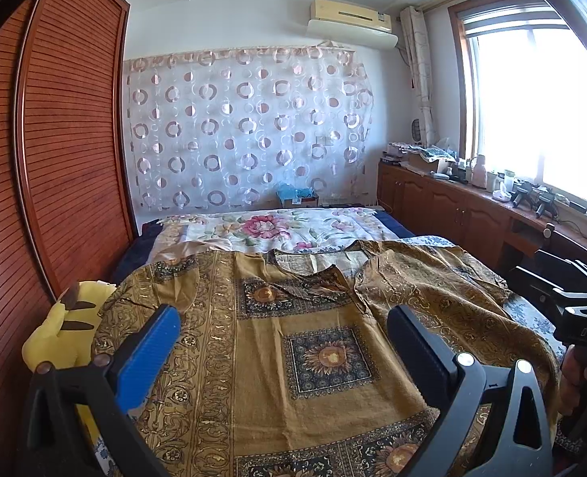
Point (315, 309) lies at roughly 34.8 centimetres from the camera.
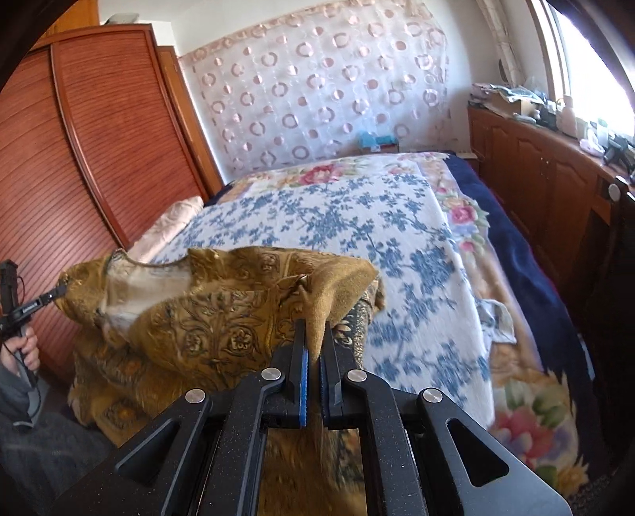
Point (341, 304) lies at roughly 12.6 centimetres from the camera.
